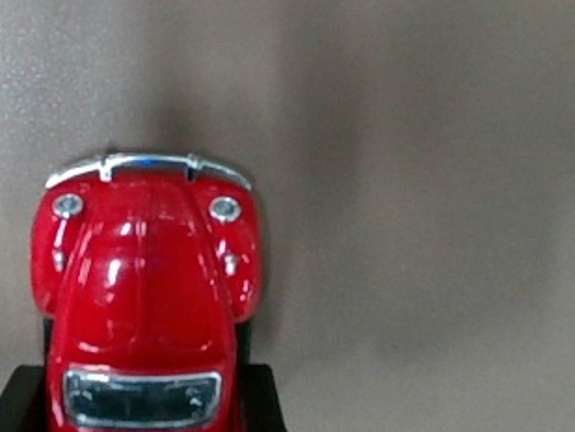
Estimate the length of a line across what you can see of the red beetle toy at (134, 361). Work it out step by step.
True size: about 3.7 cm
Opposite edges: (47, 361), (239, 361)
Size in the image = 239 - 47 = 192 px
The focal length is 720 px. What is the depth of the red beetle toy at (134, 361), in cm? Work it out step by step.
Depth = focal length * true size / size in the image = 720 * 3.7 / 192 = 13.9 cm
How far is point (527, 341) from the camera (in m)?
0.161
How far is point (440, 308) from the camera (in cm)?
15.9
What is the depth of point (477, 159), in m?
0.152
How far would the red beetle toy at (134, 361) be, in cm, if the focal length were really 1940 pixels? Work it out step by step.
Depth = focal length * true size / size in the image = 1940 * 3.7 / 192 = 37.4 cm
